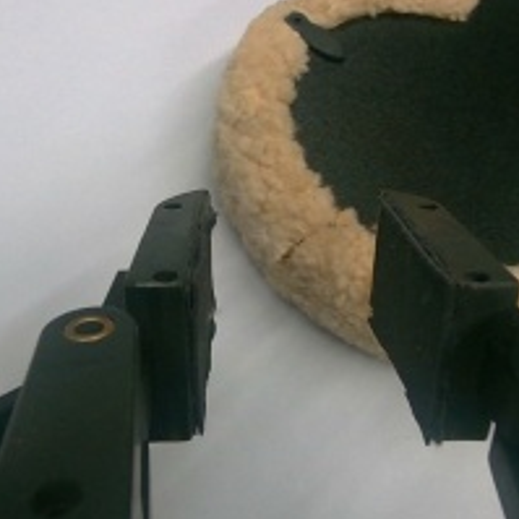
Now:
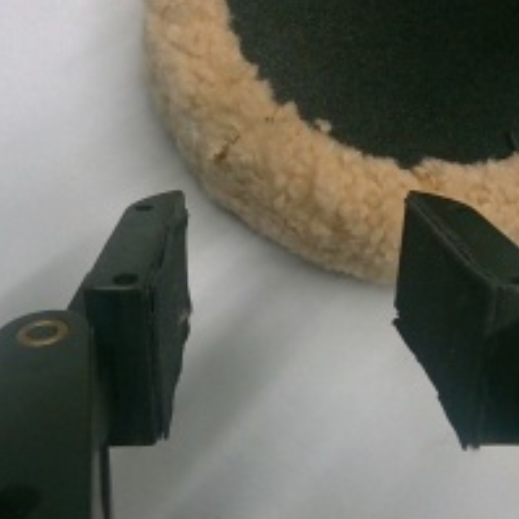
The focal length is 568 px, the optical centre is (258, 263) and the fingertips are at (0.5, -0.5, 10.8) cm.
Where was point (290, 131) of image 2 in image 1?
[351, 236]
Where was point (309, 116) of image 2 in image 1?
[367, 220]
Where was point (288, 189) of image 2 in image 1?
[348, 289]
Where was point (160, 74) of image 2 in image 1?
[231, 178]
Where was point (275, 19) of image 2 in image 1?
[335, 130]
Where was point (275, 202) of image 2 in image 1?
[335, 300]
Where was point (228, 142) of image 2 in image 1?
[293, 243]
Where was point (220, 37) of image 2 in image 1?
[286, 148]
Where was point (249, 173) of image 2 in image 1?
[312, 273]
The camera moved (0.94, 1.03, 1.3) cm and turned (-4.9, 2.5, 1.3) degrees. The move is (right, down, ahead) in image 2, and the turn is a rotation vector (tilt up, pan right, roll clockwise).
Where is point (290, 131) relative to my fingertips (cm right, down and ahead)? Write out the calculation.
Match in image 1: (351, 236)
Lens distortion: small
Corrected for the turn = (351, 236) rotated by (4.9, -2.5, -1.3) degrees = (325, 185)
Shift in y = 185 - 131 = 54 px
Pixels from centre = 185 - 263 = -78 px
Depth = (focal length * move down - pixels from centre * move ahead) / shift = (568 * 1.03 - (-78) * 1.3) / 54 = (585.04 - (-101.4)) / 54 = 686.44 / 54 = 12.7 cm
Right of the camera = (x - centre x) * depth / focal length = (290 - 258) * 12.7 / 568 = 0.7 cm
Down from the camera = (y - centre y) * depth / focal length = (131 - 263) * 12.7 / 568 = -3.0 cm
Offset = (right, down, depth) - fingertips = (0.7, -3.0, 12.7) - (0.5, -0.5, 10.8) = (0.2, -2.5, 1.9) cm
Would the fingertips close on that exact spot? no
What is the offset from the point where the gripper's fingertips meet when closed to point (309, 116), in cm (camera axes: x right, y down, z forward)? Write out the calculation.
Match in image 1: (367, 220)
Lens distortion: small
Corrected for the turn = (367, 220) rotated by (4.9, -2.5, -1.3) degrees = (341, 169)
Shift in y = 169 - 116 = 53 px
Pixels from centre = 169 - 263 = -94 px
Depth = (focal length * move down - pixels from centre * move ahead) / shift = (568 * 1.03 - (-94) * 1.3) / 53 = (585.04 - (-122.2)) / 53 = 707.24 / 53 = 13.3 cm
Right of the camera = (x - centre x) * depth / focal length = (309 - 258) * 13.3 / 568 = 1.2 cm
Down from the camera = (y - centre y) * depth / focal length = (116 - 263) * 13.3 / 568 = -3.4 cm
Offset = (right, down, depth) - fingertips = (1.2, -3.4, 13.3) - (0.5, -0.5, 10.8) = (0.7, -2.9, 2.5) cm
Would the fingertips close on that exact spot? no
